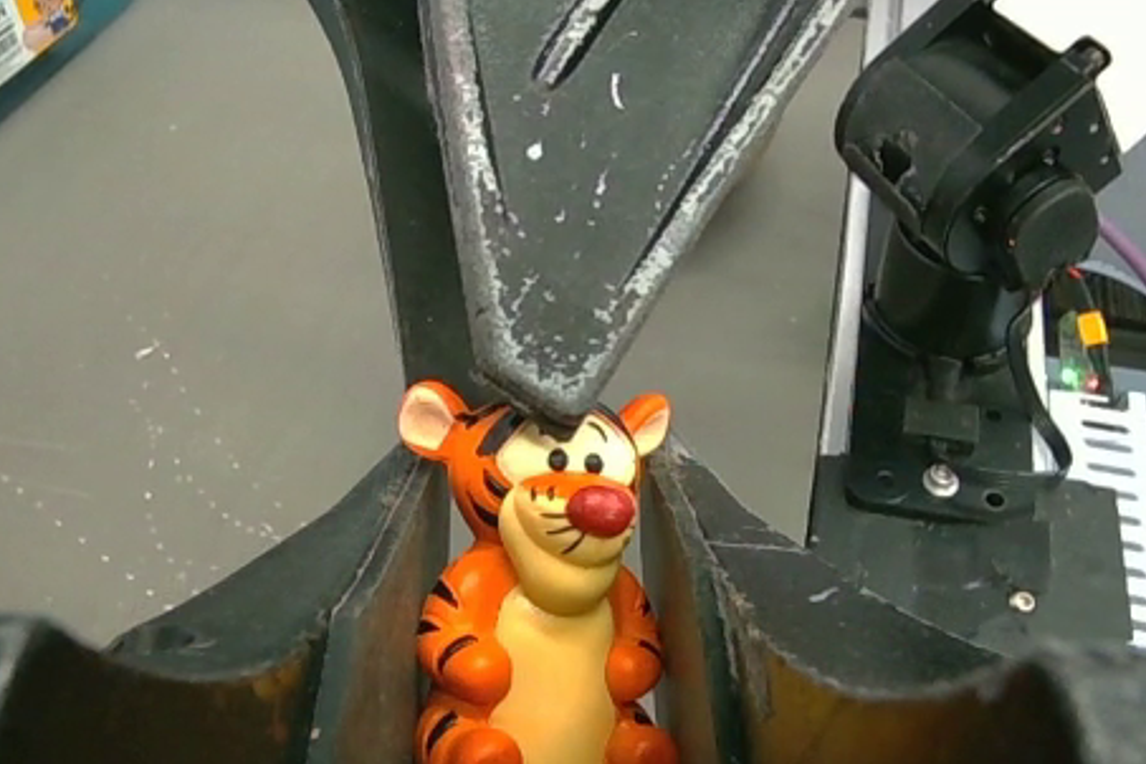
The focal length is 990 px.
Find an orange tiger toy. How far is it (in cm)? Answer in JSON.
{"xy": [537, 633], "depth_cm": 10.7}
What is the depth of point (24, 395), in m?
0.458
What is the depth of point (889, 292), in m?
0.405
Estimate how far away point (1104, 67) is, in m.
0.307
